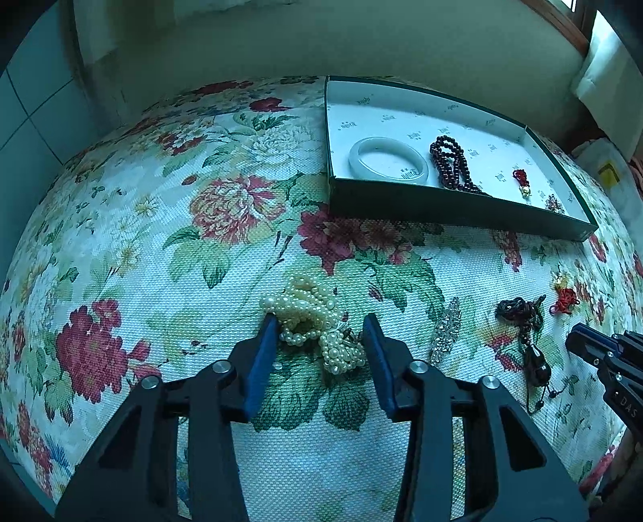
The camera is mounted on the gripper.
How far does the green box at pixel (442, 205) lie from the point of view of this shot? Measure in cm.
around 15.2 centimetres
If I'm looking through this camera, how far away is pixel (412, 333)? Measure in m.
around 0.129 metres
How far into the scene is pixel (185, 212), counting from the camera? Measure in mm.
around 168 millimetres
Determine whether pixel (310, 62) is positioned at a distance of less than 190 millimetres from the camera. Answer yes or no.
no
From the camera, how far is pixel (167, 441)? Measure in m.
around 0.050 metres
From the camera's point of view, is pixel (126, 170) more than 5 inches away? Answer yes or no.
yes
